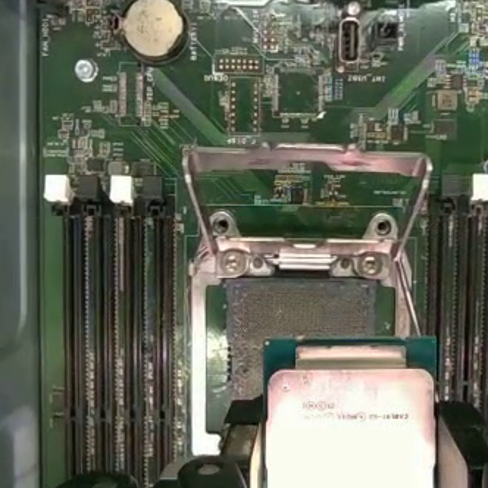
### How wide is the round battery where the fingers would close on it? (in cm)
roughly 2.0 centimetres

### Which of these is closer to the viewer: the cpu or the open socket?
the cpu

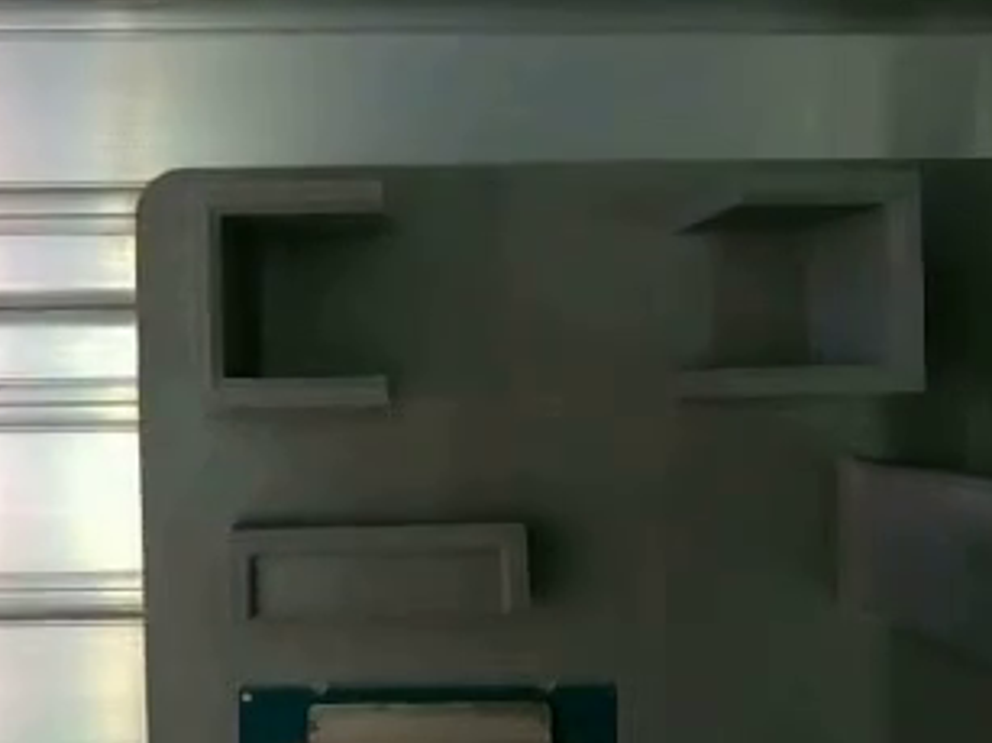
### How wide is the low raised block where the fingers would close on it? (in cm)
roughly 1.8 centimetres

